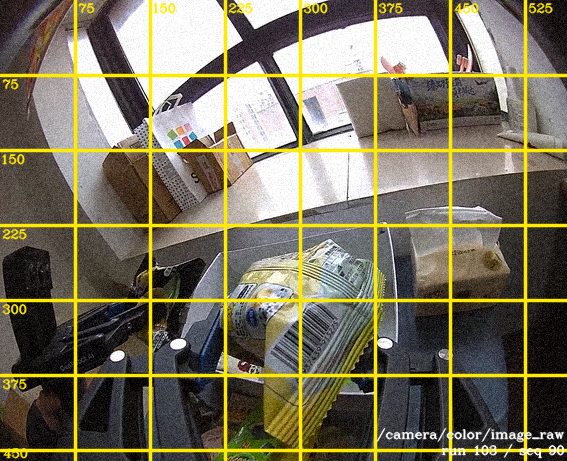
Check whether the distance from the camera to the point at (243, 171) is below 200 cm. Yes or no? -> Yes
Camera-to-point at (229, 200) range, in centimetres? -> Roughly 60.4 cm
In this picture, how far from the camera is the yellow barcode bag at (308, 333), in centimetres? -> Roughly 6.8 cm
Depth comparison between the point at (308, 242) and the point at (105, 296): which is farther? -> The point at (105, 296)
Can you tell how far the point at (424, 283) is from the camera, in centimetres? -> Roughly 21.0 cm
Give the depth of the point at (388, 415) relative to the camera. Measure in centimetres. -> Roughly 4.0 cm
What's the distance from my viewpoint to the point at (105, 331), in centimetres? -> Roughly 11.5 cm
